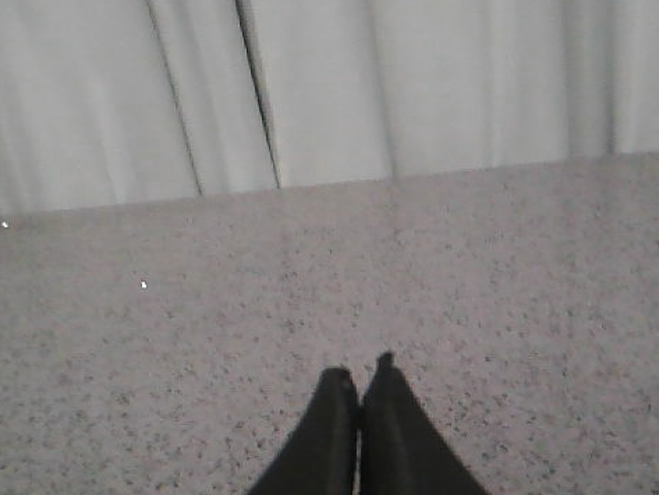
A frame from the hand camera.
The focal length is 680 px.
Quick one: the spot at (114, 294) or the spot at (647, 322), which is farther out from the camera?

spot at (114, 294)

Distance of the spot at (307, 140) from the lens? [cm]

59.7

Which would the camera see as farther away: the spot at (433, 123) or the spot at (563, 293)?

spot at (433, 123)

In this picture, how far from the camera is the spot at (633, 103)? [cm]

57.8

